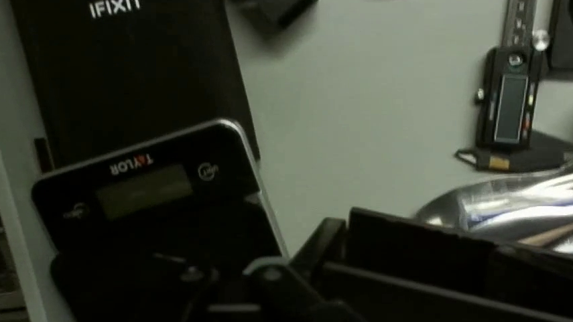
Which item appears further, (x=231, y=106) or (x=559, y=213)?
(x=231, y=106)

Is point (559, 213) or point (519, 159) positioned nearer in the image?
point (559, 213)

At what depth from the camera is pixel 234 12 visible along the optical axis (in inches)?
13.03

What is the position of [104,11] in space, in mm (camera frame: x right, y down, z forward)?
(-112, -92, 315)

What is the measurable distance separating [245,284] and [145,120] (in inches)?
9.09

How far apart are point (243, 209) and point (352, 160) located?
81 millimetres

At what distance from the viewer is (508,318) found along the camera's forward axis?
0.354 feet

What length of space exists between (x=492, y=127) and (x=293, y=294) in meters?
0.232

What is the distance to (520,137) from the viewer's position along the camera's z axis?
0.297 m

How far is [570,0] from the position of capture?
0.287 m

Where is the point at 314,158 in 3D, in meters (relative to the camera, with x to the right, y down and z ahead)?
(0.020, -0.001, 0.338)

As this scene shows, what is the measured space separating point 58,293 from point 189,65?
0.590 feet

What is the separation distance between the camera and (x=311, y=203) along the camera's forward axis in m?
0.342

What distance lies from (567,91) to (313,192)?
0.177 meters

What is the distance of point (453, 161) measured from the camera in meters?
0.323

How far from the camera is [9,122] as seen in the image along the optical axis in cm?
33.4

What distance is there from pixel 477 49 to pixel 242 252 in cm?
20.0

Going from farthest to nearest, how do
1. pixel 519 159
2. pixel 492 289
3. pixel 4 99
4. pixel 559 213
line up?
pixel 4 99
pixel 519 159
pixel 559 213
pixel 492 289

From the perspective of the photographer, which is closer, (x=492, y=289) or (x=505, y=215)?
(x=492, y=289)

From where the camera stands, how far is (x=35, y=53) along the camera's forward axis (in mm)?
327

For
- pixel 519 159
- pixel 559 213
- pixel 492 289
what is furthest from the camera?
pixel 519 159

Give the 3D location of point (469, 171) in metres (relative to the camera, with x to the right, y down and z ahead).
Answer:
(0.122, 0.007, 0.321)

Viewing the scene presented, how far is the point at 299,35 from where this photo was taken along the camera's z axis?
32.7 centimetres
